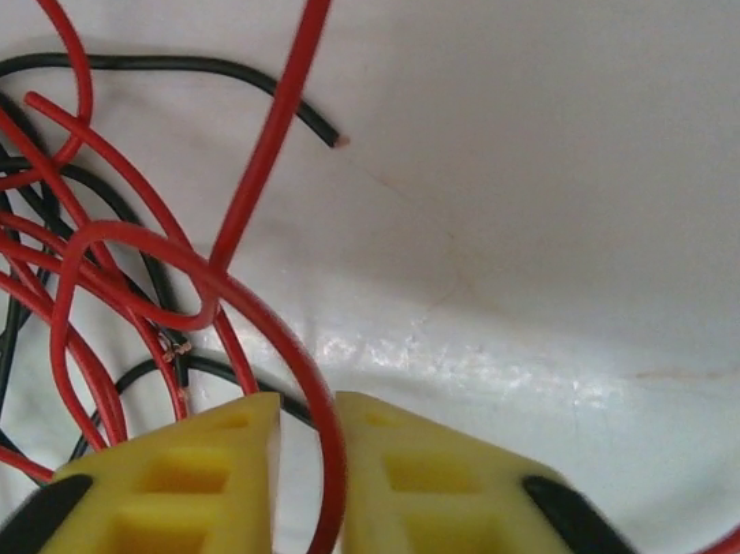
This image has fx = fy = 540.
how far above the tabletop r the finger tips I'd estimate 3.1 centimeters.
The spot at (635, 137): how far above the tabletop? It's 0.0 centimeters up.
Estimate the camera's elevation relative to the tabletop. The camera is at 10.7 centimeters.
